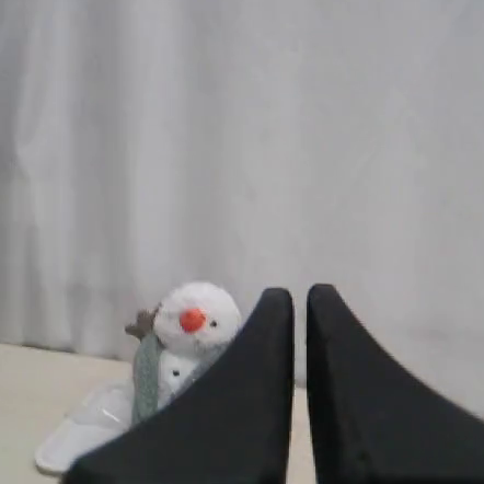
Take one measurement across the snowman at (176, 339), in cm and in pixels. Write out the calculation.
Physical size ≈ 15.2 cm
Edges: (133, 375), (230, 296)
Apparent size = √((230 - 133)² + (375 - 296)²) = 125 px
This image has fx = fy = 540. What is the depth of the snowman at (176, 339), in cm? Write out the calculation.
Depth = focal length · physical size / apparent size = 540 · 15.2 / 125 = 65.7 cm
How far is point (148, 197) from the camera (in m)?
0.839
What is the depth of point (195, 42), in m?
0.786
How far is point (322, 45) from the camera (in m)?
0.751
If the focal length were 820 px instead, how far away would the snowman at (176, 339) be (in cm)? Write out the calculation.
Depth = focal length · physical size / apparent size = 820 · 15.2 / 125 = 99.7 cm
